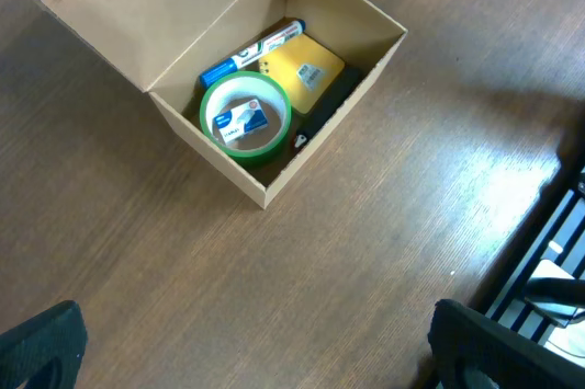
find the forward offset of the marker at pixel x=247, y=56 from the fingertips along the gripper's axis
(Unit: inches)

12.5in

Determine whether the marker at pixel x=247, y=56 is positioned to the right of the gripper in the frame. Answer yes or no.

no

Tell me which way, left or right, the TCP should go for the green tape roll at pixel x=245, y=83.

left

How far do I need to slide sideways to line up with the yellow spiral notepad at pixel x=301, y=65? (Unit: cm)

right: 4.3cm

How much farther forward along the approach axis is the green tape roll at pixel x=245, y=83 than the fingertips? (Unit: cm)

30.7cm

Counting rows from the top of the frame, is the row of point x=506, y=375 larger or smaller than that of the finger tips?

larger

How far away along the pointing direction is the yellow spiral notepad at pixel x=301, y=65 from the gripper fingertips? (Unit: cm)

34.5cm

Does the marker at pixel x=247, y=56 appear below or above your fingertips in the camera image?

above

